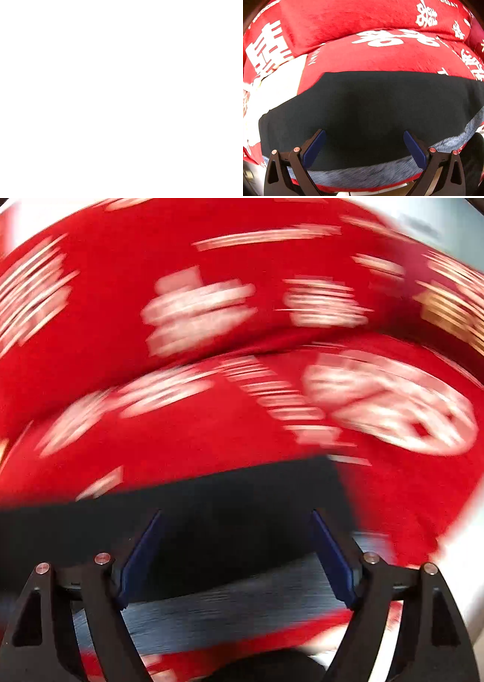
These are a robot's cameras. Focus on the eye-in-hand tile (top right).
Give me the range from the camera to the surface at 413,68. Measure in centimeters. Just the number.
18.6

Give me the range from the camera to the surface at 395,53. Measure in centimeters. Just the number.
21.9

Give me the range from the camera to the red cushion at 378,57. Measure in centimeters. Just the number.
21.8

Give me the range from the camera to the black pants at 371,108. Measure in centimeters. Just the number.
12.3

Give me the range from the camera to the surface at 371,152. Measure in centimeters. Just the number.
10.1

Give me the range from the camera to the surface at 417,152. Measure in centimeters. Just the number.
6.7

